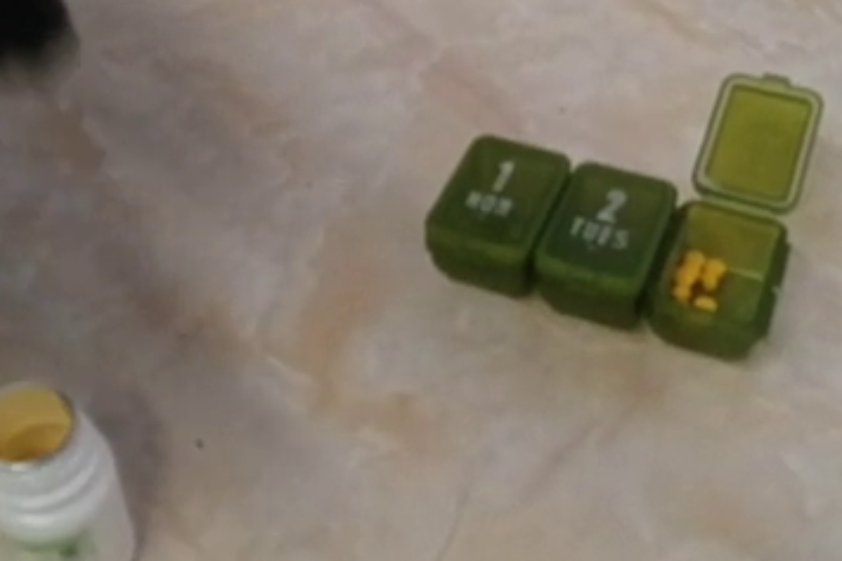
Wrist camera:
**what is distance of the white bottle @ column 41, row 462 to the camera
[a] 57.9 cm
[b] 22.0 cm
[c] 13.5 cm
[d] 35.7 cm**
b

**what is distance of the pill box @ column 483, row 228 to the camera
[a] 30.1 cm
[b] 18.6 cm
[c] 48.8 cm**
a

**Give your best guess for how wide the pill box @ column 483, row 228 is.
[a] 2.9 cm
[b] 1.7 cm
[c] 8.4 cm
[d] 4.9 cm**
a

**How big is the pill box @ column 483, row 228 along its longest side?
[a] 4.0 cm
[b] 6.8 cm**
a

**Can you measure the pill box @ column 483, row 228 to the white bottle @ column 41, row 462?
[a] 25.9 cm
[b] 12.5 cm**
b

